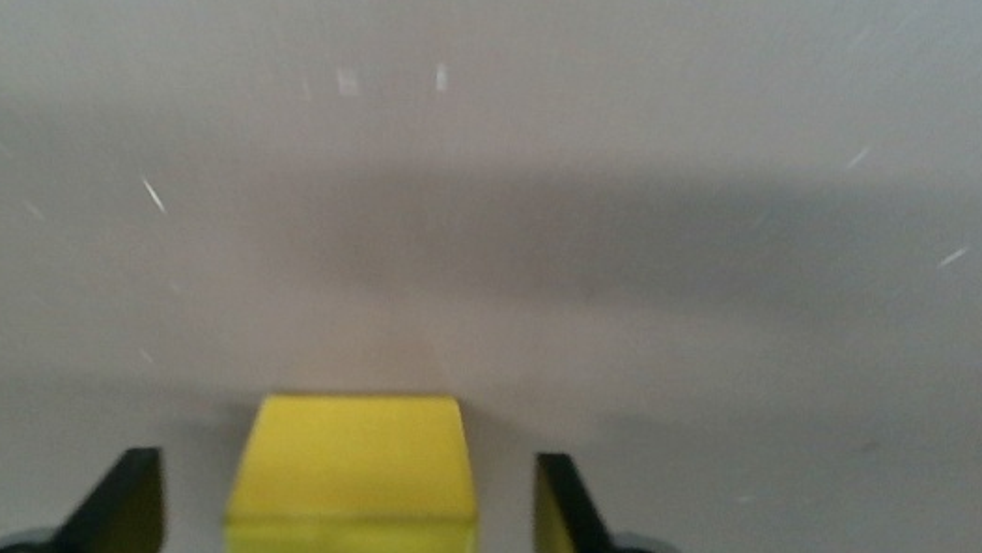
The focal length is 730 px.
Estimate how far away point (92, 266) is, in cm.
18.3
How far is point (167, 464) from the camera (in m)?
0.195
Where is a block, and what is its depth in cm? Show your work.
Pixel: (351, 550)
Edges: (224, 528), (476, 528)
Span in the image = 476 − 224 = 252 px
Physical span ≈ 4.8 cm
Depth = focal length × physical span ÷ span in the image = 730 × 4.8 ÷ 252 = 13.9 cm
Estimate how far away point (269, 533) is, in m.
0.138
